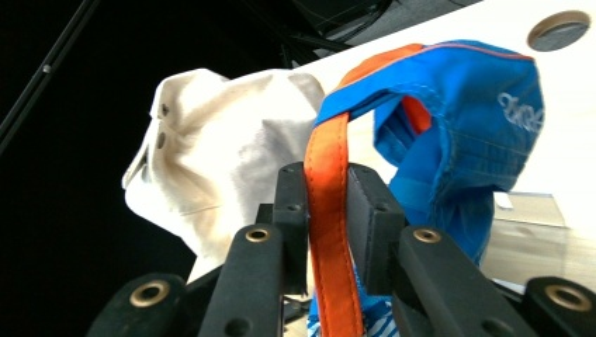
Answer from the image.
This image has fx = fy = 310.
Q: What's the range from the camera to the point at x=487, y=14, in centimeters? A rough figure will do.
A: Around 38 cm
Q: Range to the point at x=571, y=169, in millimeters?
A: Around 256 mm
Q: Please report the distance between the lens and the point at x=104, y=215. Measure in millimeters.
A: Around 1098 mm
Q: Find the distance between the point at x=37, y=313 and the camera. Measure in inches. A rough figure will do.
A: Around 39 in
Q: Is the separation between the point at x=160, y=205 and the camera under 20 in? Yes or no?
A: Yes
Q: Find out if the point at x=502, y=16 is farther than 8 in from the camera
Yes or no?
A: Yes
